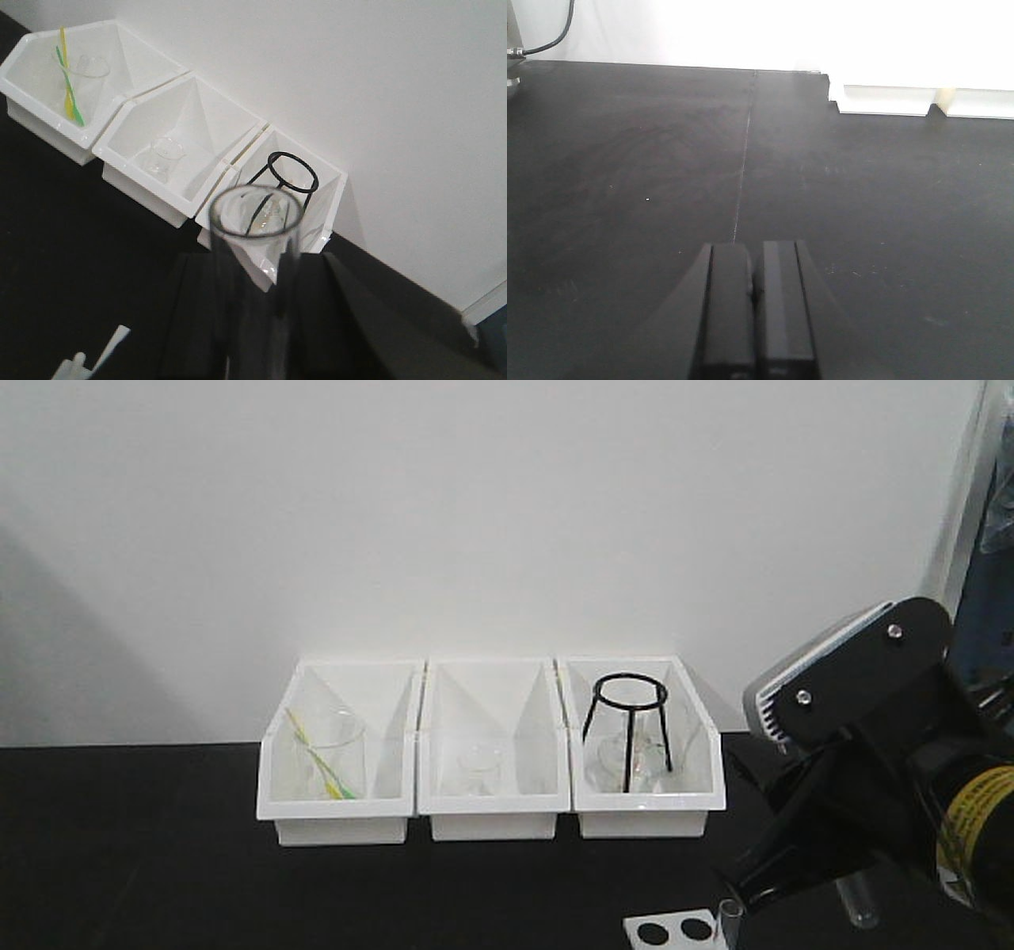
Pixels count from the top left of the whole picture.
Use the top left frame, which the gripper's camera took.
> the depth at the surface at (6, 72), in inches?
20.0
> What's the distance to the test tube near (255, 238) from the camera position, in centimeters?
9.8
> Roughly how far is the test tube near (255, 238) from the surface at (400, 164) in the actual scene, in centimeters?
58.0
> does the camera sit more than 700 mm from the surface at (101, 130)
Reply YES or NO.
NO.
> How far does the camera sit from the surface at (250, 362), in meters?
0.092
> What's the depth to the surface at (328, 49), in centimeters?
58.3
